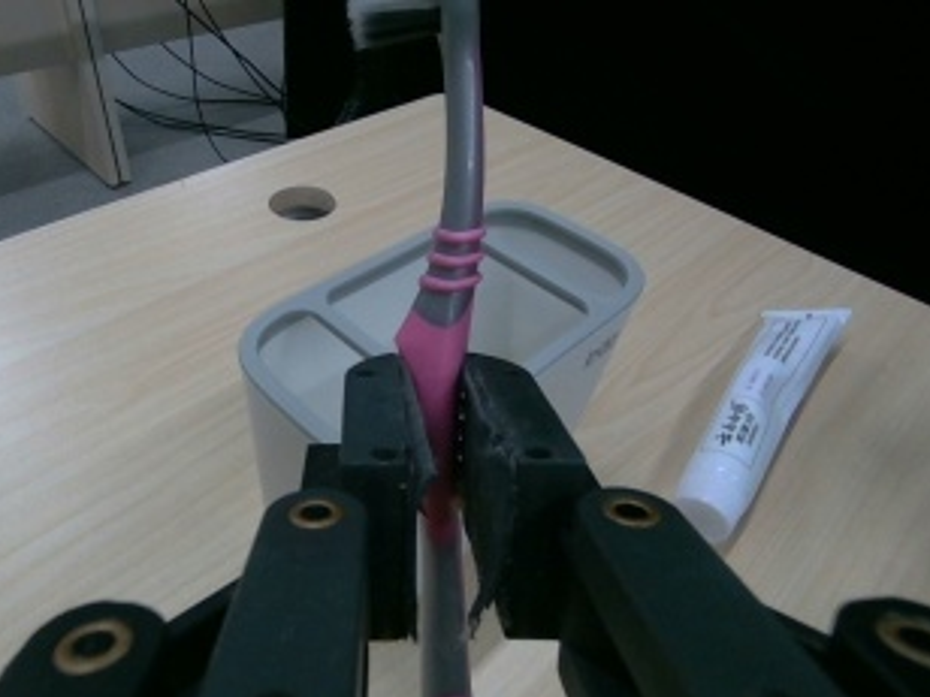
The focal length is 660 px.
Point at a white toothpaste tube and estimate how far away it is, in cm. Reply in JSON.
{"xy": [801, 333], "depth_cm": 36.6}
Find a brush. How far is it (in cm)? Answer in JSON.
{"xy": [430, 339], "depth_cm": 10.2}
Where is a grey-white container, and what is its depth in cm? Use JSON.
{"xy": [560, 288], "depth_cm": 23.9}
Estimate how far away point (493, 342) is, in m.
0.308
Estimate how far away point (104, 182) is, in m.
1.727
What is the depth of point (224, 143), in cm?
189.6
